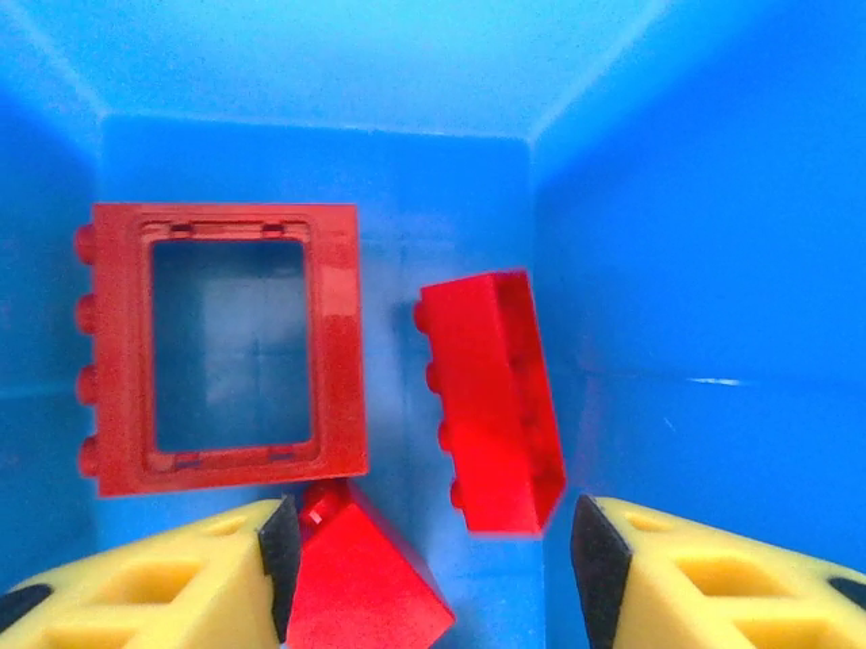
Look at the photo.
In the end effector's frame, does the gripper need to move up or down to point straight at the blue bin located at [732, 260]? Up.
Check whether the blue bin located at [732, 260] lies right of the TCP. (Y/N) Y.
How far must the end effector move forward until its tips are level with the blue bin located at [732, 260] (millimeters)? Around 26 millimeters.
